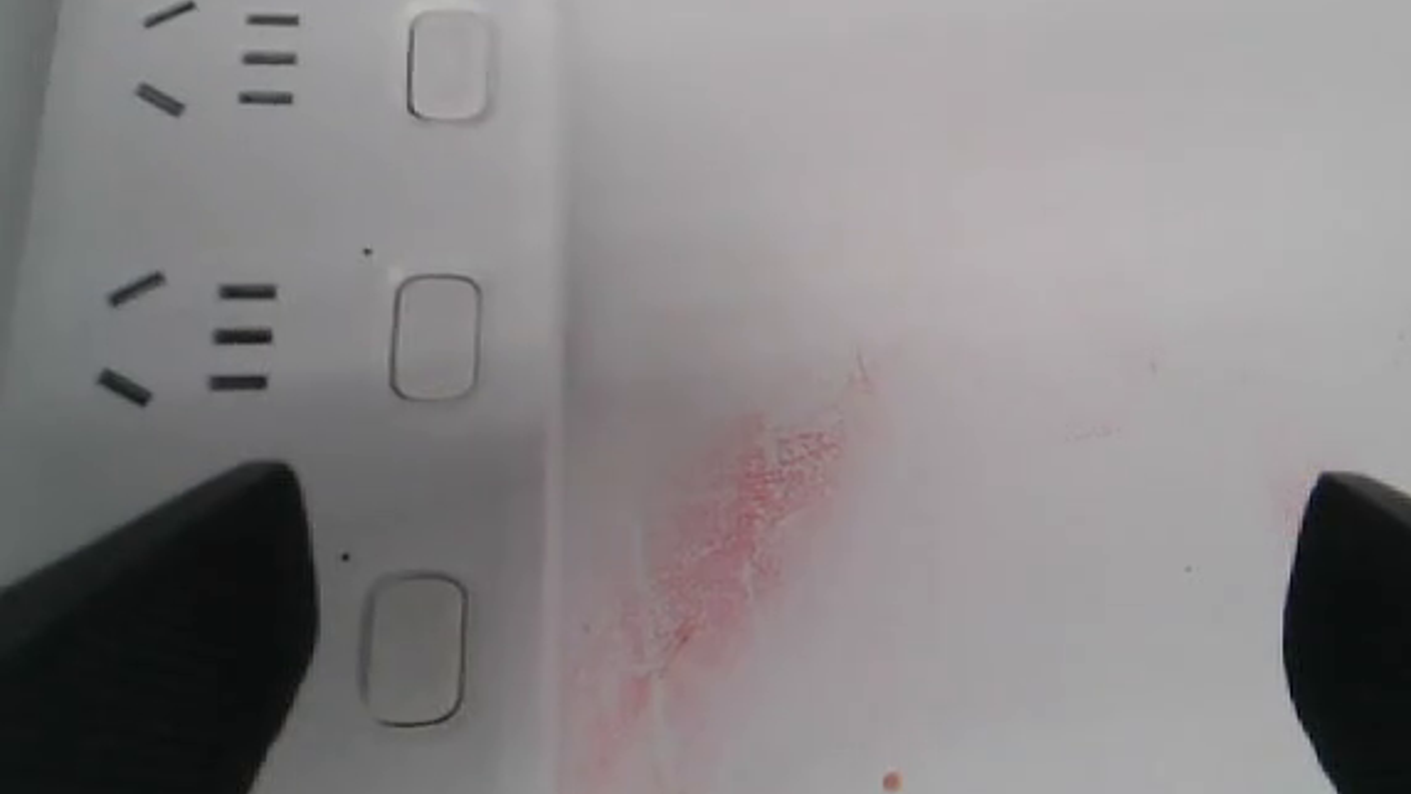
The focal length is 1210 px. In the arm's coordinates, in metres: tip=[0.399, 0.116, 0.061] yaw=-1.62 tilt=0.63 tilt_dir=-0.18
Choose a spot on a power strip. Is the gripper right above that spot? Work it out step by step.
Power strip: pixel (292, 255)
Where the gripper would land: (738, 613)
Error right in the picture ≈ -0.067 m
Error up in the picture ≈ 0.049 m
Picture right, in the arm's axes = (cos(yaw), sin(yaw)) = (cos(-1.62), sin(-1.62)) = (-0.049, -0.999)
Picture up, in the arm's axes = (-sin(yaw), cos(yaw)) = (0.999, -0.049)
Move = error right × picture right + error up × picture up = -0.067 × (-0.049, -0.999) + 0.049 × (0.999, -0.049) = (0.052, 0.065) m
Goal = tip + move = (0.399, 0.116) + (0.052, 0.065) = (0.451, 0.181) m
Length of the move = √(0.052² + 0.065²) = 0.083 m
Lined up (within 0.02 m)? 0.083 ≥ 0.02, so no
